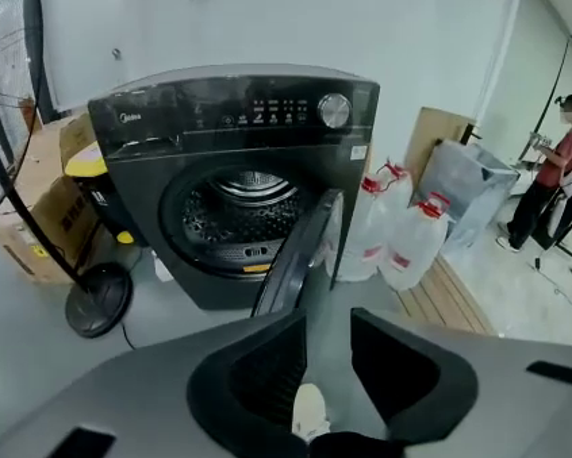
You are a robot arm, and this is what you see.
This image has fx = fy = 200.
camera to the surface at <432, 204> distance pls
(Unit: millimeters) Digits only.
691
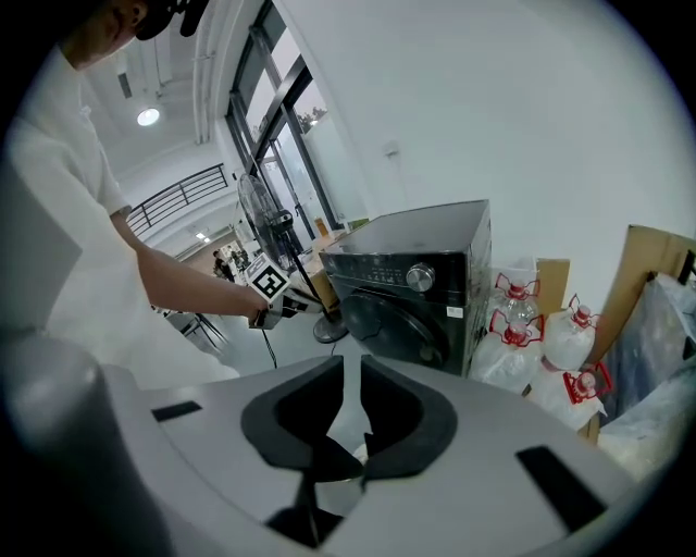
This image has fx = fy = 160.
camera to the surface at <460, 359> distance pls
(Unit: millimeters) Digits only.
413
